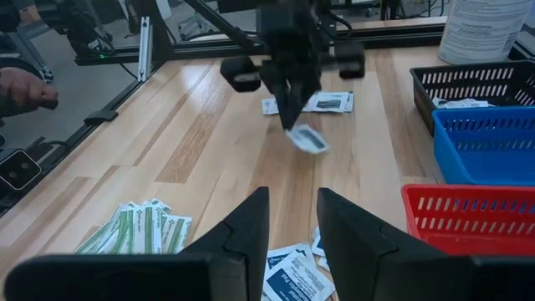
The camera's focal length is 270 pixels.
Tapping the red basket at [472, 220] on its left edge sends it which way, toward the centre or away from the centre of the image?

away from the centre

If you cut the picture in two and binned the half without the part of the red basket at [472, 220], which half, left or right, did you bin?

left

